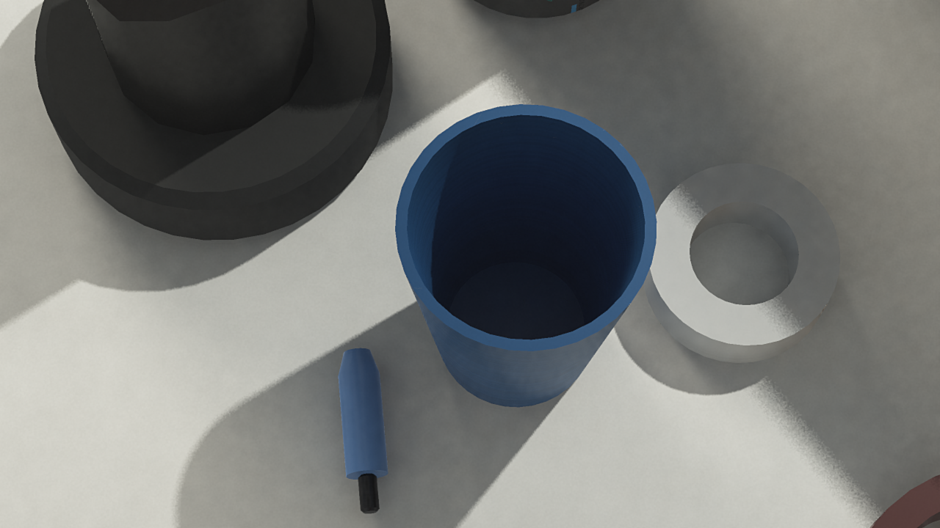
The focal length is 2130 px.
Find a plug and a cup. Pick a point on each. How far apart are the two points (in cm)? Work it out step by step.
Plug: at (363, 424), depth ≈ 61.2 cm
Cup: at (523, 247), depth ≈ 62.6 cm
Difference in the image plane ≈ 6.9 cm
Depth difference = 62.6 - 61.2 = 1.4 cm
Straight-line distance = √(difference in the image plane² + depth difference²) = √(6.9² + 1.4²) = 7.0 cm
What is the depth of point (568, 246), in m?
0.613
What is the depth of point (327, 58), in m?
0.622
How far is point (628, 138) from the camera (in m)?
0.653
